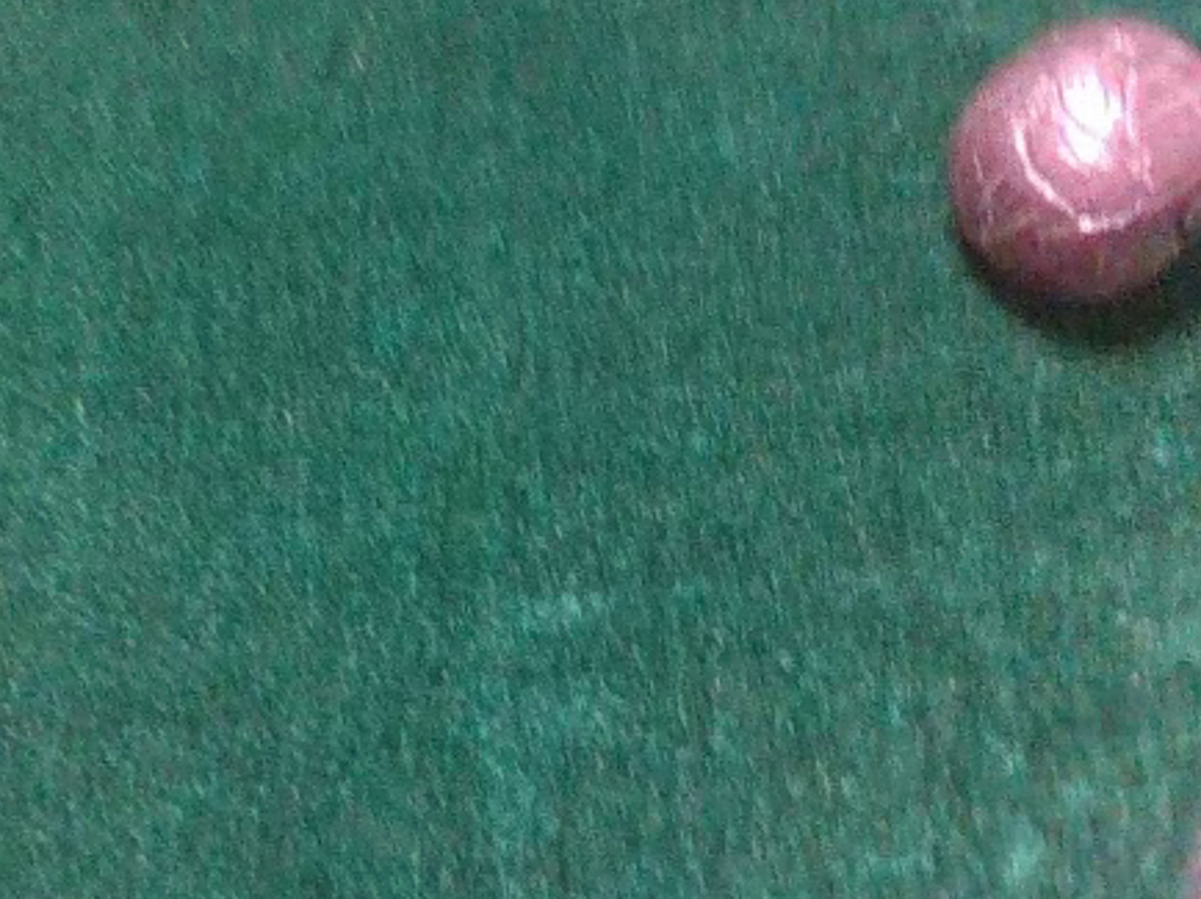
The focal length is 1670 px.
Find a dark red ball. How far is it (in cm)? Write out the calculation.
Location: (1094, 159)
Edges: (1007, 60), (1178, 256)
Size in pixels = √((1178 - 1007)² + (256 - 60)²) = 260 px
Physical size ≈ 5.6 cm
Depth = focal length · physical size / size in pixels = 1670 · 5.6 / 260 = 36.0 cm
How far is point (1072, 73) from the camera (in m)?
0.360
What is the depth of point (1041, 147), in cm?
35.9
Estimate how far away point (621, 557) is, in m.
0.365
